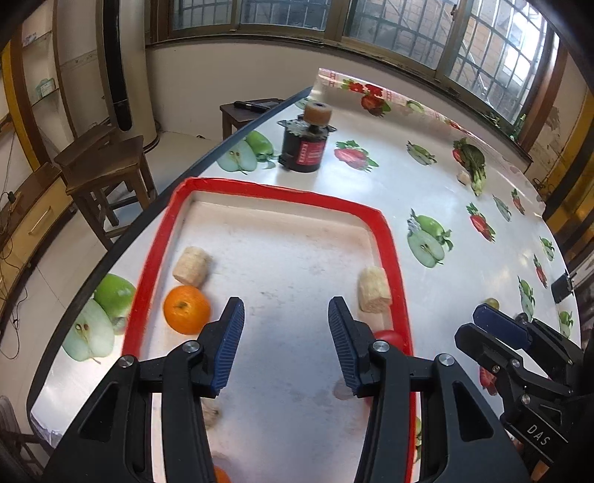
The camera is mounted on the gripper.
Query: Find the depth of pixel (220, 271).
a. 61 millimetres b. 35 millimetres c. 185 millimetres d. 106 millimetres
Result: c
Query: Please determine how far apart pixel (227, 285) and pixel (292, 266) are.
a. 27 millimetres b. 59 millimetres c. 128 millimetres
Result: b
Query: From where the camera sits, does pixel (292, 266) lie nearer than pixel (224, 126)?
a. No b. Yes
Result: b
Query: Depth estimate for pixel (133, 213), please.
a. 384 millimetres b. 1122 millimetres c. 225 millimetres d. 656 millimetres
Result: b
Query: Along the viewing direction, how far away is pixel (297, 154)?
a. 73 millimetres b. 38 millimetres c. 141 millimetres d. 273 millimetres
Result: d
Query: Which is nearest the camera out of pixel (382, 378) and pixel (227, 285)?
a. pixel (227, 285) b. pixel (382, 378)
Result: b
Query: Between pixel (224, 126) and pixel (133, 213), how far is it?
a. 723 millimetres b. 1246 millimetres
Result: a
